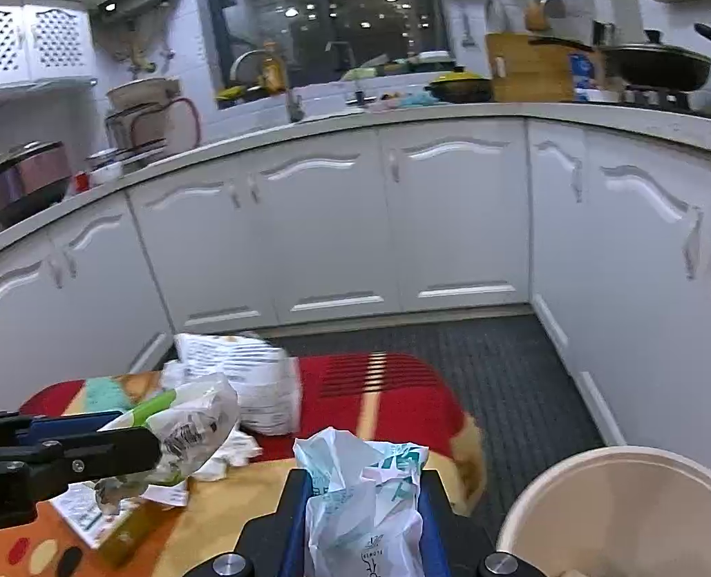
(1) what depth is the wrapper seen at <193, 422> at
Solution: 156 millimeters
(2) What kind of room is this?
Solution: A kitchen.
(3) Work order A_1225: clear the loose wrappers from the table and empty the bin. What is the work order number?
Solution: A_1225
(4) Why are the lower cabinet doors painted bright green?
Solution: They aren't green; they are white.
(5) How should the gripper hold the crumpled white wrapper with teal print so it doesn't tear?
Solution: Grip it gently and avoid pulling it sharply, since it looks thin.
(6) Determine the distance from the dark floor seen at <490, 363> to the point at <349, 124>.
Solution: 853 millimeters
